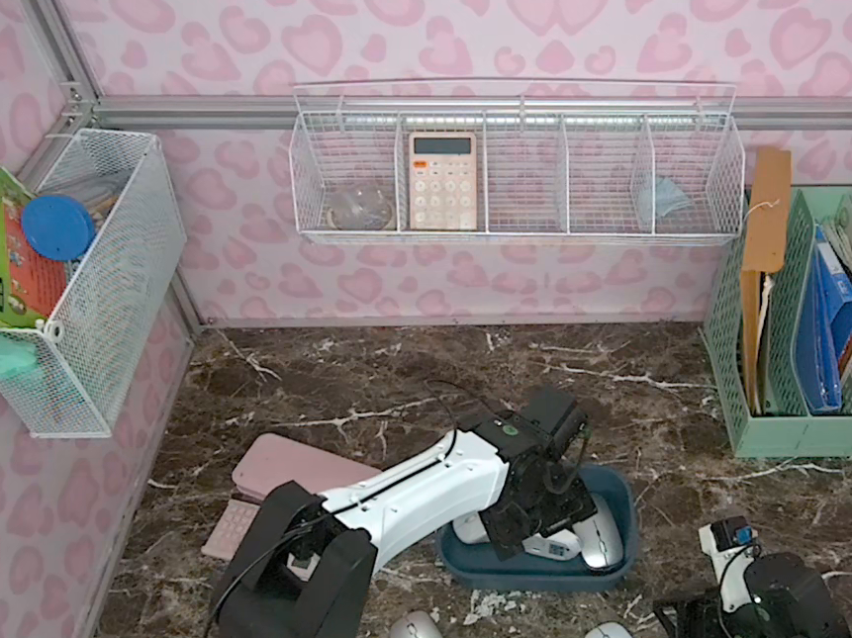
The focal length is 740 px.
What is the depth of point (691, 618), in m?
0.772
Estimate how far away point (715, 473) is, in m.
1.041
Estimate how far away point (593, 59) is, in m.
0.945
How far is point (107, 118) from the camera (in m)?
0.960
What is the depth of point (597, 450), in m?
1.069
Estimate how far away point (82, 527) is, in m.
0.978
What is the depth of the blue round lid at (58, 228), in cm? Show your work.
Real size ≈ 7.3 cm
Opposite edges: (22, 228), (95, 228)
Size in the image = 95 - 22 = 73 px
Distance = focal length * real size / size in the image = 740 * 7.3 / 73 = 74.0 cm
